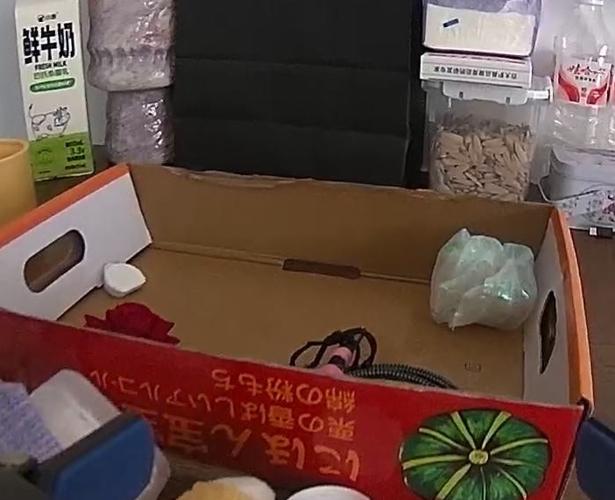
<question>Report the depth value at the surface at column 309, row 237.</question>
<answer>47.3 centimeters</answer>
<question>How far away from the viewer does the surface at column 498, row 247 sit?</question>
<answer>38.7 centimeters</answer>
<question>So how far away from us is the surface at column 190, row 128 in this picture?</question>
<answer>68.9 centimeters</answer>
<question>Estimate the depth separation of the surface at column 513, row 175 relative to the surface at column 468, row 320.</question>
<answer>20.0 centimeters</answer>
